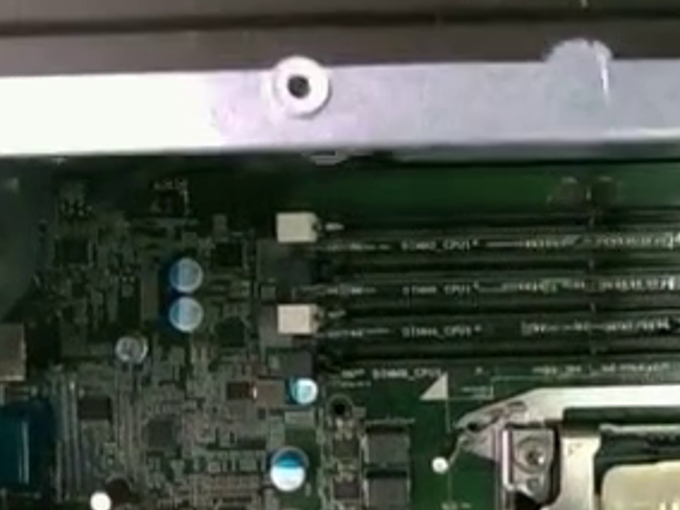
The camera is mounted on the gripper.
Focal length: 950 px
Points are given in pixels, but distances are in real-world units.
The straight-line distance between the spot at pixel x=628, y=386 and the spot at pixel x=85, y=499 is 13.2 cm.
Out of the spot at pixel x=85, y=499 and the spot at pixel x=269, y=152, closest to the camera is the spot at pixel x=269, y=152.
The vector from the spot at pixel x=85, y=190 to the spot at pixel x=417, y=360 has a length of 8.9 cm.
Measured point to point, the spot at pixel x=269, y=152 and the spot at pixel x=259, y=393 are 15.2 cm apart.
